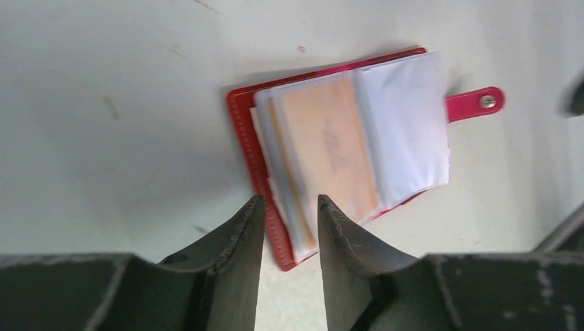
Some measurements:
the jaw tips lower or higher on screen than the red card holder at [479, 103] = lower
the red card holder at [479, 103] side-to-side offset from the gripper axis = right 147mm
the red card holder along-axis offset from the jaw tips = 102mm
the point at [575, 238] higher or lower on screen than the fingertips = lower
